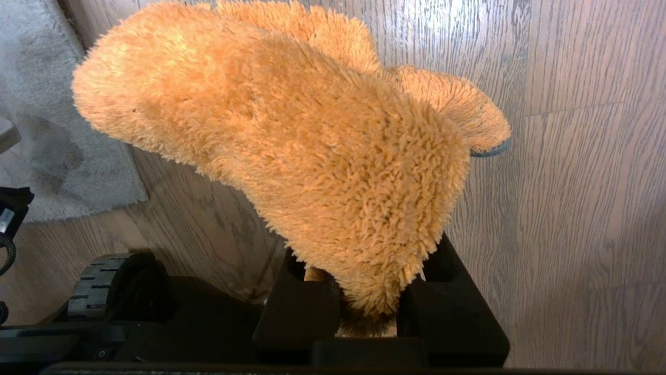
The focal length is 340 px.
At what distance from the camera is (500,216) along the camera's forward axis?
501mm

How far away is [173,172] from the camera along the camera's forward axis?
0.477 m

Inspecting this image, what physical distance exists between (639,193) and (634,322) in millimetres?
267

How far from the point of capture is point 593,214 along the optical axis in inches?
19.84

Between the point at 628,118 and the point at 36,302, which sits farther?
the point at 36,302

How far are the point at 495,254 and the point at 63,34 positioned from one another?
2.139 ft

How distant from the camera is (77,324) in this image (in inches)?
14.63

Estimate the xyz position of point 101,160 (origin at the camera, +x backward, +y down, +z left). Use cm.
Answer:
(-44.8, -3.2, 30.5)

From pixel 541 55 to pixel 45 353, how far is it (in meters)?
0.644

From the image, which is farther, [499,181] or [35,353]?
[499,181]

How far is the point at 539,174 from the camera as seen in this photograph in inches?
18.70

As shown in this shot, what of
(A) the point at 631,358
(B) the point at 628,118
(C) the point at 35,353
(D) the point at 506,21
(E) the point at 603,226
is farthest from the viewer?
(A) the point at 631,358

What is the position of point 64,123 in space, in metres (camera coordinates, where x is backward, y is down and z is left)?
(-0.427, -0.077, 0.338)

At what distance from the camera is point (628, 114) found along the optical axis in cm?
44.5

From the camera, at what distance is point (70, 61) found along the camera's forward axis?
1.315 ft

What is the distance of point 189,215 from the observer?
19.79 inches

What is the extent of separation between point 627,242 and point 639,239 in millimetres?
18

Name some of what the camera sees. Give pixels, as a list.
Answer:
- fluffy orange cloth (312, 141)
